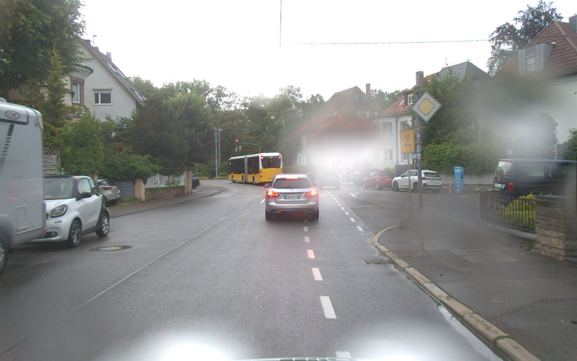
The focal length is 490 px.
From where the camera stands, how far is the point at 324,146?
61509 mm

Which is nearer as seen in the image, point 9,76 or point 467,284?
point 467,284

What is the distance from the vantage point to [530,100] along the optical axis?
3652cm

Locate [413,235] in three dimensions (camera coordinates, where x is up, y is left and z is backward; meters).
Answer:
(-1.40, -3.06, -12.35)

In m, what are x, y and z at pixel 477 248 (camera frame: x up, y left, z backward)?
(-1.35, -3.68, -9.71)

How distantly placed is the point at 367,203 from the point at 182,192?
16.4 m

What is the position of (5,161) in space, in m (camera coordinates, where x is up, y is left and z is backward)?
(0.24, 4.45, -7.50)

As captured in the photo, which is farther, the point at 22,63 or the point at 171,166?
the point at 171,166

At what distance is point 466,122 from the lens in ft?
132

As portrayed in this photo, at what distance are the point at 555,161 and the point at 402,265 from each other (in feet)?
40.5

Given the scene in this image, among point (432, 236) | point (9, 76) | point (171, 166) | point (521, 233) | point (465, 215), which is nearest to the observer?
point (521, 233)

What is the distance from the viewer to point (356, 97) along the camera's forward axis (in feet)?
233

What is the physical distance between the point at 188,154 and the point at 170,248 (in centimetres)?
2641

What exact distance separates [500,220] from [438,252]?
237 cm

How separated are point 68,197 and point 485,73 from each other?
52.2 m

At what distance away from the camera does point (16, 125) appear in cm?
784

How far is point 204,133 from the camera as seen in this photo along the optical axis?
3668 centimetres

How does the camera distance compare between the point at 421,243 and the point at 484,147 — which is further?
the point at 484,147

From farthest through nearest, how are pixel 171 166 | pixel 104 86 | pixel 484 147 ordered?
pixel 104 86 > pixel 484 147 > pixel 171 166

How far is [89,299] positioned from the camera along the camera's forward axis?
605cm

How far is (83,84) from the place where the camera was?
34.5 m

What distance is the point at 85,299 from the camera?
6.04 metres

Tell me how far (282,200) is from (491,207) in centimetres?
606
